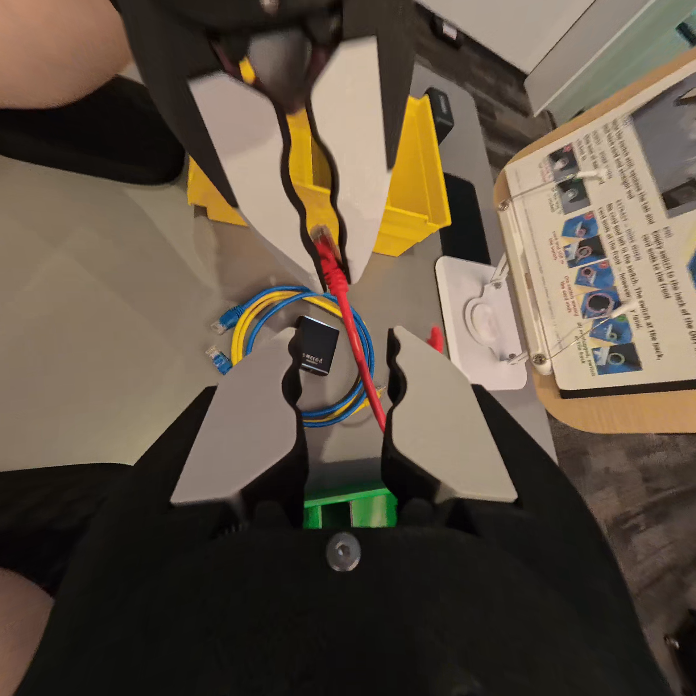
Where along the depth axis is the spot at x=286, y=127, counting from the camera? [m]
0.110 m
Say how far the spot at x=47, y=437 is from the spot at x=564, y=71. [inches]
148.4 in
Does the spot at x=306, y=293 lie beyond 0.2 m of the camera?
yes
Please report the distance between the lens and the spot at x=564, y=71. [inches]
94.3 in
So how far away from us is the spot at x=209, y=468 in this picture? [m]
0.068 m
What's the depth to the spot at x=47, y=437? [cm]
23.9 cm
